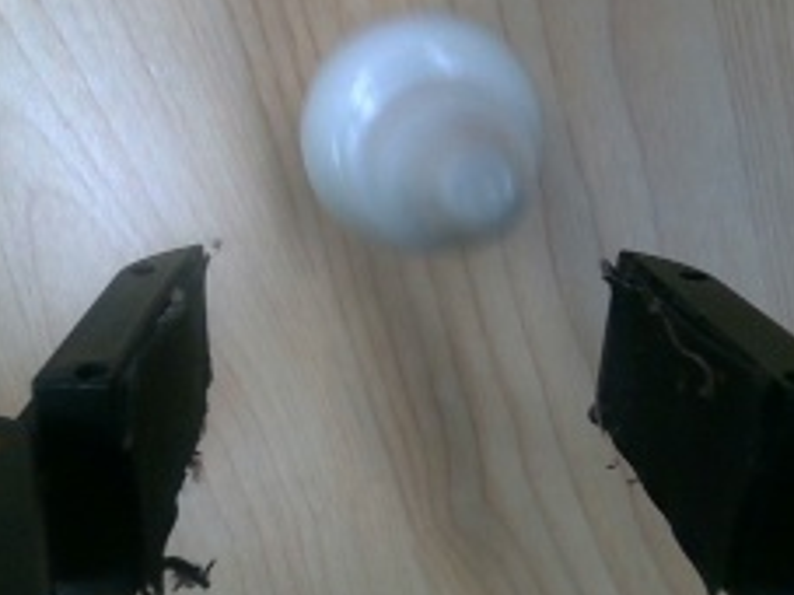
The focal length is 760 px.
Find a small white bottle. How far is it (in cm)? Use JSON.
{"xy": [421, 117], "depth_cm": 13.7}
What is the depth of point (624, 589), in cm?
17.8
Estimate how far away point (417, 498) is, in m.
0.17
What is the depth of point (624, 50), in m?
0.14
